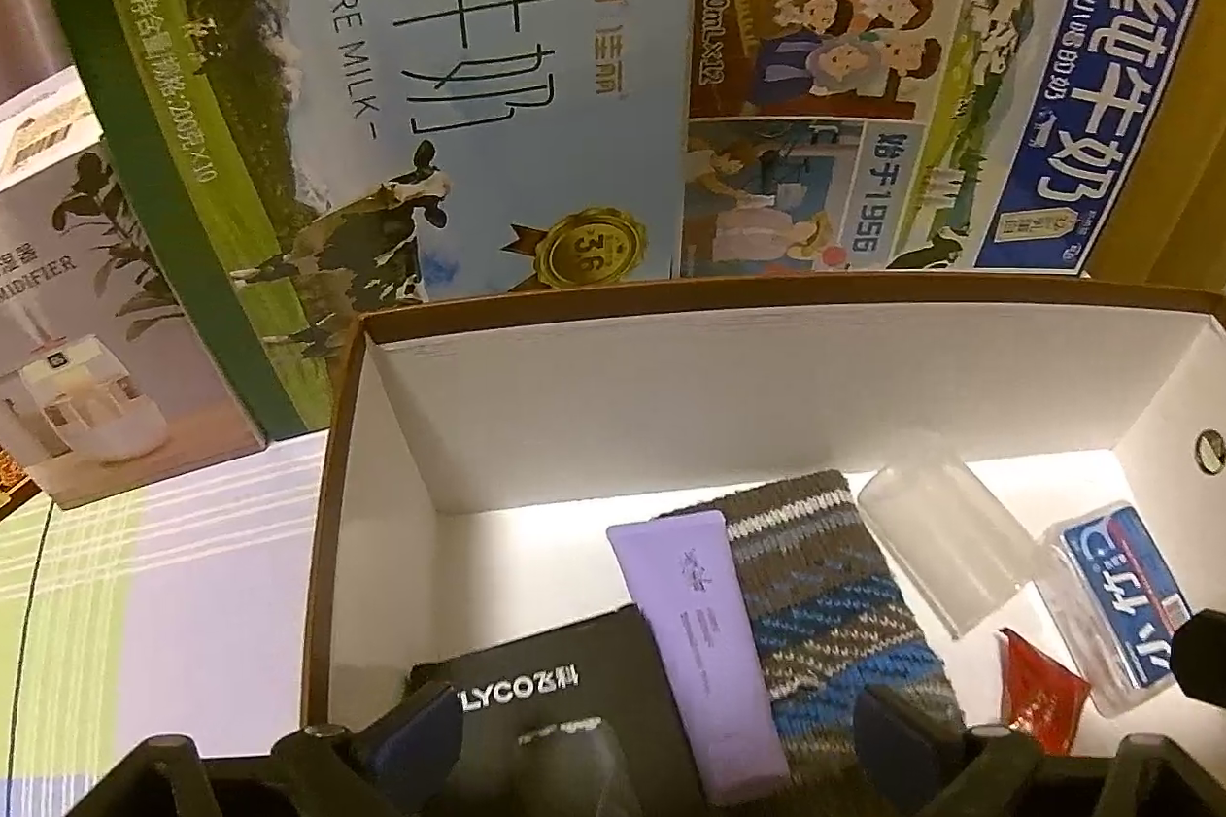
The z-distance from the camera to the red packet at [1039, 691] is 0.24 metres.
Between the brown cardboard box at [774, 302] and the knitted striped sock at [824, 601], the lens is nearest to the brown cardboard box.
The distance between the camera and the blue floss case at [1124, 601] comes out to 0.25 metres.
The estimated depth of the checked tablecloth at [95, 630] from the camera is 0.26 metres.
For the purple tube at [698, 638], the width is 0.03 metres.
